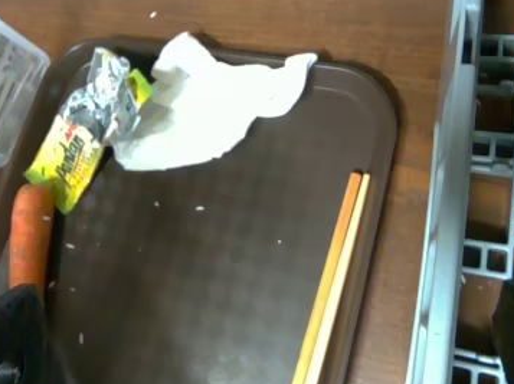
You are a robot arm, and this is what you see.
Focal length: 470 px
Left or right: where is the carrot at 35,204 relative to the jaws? left
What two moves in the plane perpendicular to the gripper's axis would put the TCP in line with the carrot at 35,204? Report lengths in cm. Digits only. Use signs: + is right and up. (-18.3, -11.2)
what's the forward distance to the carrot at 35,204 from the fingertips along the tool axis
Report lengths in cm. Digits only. 23.0
